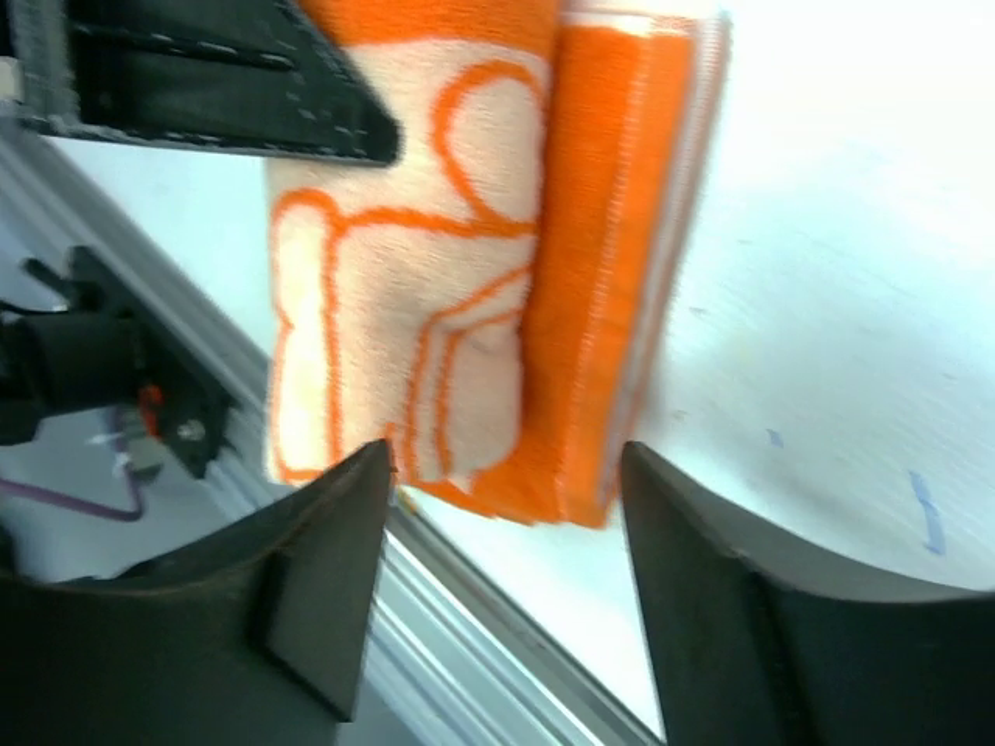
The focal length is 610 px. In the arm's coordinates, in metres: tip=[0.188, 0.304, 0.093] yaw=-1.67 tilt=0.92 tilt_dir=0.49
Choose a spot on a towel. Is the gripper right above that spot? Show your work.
Towel: at (401, 263)
Where the gripper would land: (632, 409)
Error right in the picture ≈ -0.039 m
Error up in the picture ≈ 0.047 m
Picture right, in the arm's axes = (cos(yaw), sin(yaw)) = (cos(-1.67), sin(-1.67)) = (-0.099, -0.995)
Picture up, in the arm's axes = (-sin(yaw), cos(yaw)) = (0.995, -0.099)
Move = error right × picture right + error up × picture up = -0.039 × (-0.099, -0.995) + 0.047 × (0.995, -0.099) = (0.051, 0.034) m
Target = tip + move = (0.188, 0.304) + (0.051, 0.034) = (0.239, 0.338) m
Distance to move = √(0.051² + 0.034²) = 0.061 m
Lined up (within 0.02 m)? 0.061 ≥ 0.02, so no
